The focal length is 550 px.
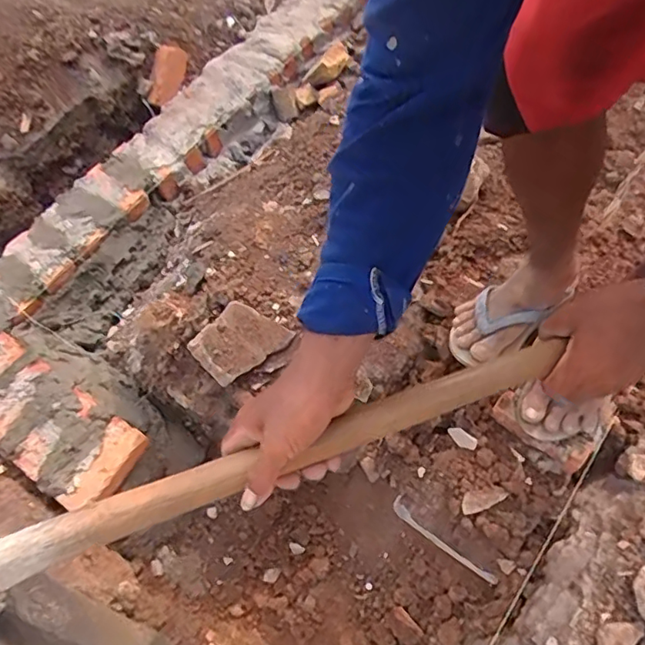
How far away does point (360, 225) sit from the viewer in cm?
43.1

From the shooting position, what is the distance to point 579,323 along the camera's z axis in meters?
0.50

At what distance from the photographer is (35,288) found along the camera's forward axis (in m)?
1.17

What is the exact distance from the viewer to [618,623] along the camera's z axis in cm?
72.6

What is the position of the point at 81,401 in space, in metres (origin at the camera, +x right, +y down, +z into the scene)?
(-0.441, 0.144, 1.008)

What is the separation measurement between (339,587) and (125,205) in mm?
922

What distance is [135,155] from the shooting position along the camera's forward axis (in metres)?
1.32

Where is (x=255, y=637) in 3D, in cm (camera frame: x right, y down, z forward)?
(-12.3, 58.2, 101.9)

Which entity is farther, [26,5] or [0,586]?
[26,5]

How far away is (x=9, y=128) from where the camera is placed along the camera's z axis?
1.29 m

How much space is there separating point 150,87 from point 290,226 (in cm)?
72.6

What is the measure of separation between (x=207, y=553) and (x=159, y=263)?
2.080ft

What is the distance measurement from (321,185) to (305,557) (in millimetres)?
693

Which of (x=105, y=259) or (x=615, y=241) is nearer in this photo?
(x=615, y=241)

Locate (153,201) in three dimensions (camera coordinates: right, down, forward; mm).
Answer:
(-392, -281, 1280)

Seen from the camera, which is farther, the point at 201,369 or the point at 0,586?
the point at 201,369

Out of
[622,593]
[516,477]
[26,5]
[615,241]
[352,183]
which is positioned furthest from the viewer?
[26,5]

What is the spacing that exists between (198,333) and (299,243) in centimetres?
24.1

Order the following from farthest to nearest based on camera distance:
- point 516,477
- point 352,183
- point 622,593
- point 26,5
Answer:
point 26,5, point 516,477, point 622,593, point 352,183

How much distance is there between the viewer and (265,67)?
1441 mm

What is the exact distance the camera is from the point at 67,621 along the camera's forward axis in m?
0.57

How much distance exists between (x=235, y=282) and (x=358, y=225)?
19.56 inches

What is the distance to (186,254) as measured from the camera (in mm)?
1026
